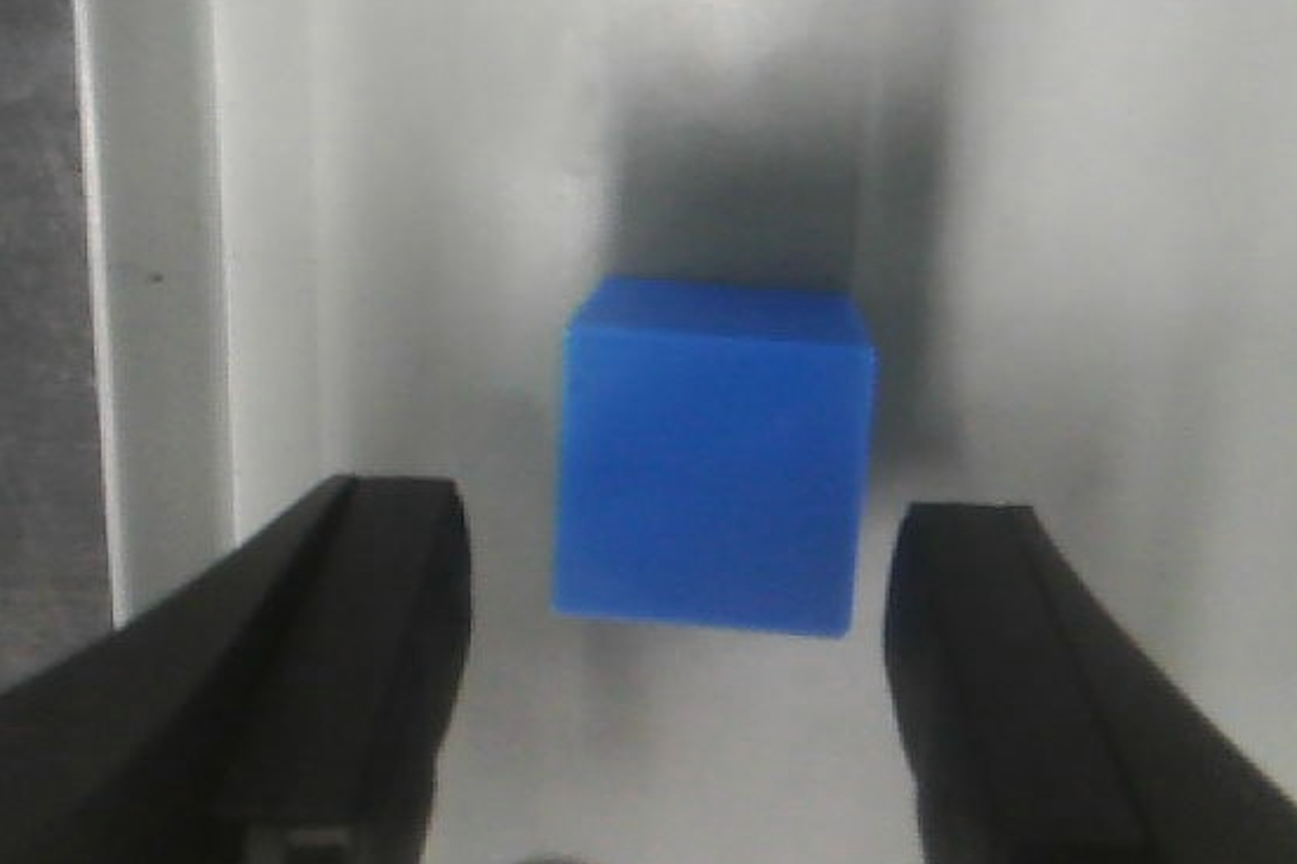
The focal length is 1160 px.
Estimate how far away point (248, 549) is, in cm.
10.0
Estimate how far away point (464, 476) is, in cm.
16.9
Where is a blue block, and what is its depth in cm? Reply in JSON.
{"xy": [714, 424], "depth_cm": 13.3}
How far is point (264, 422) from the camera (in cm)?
17.1
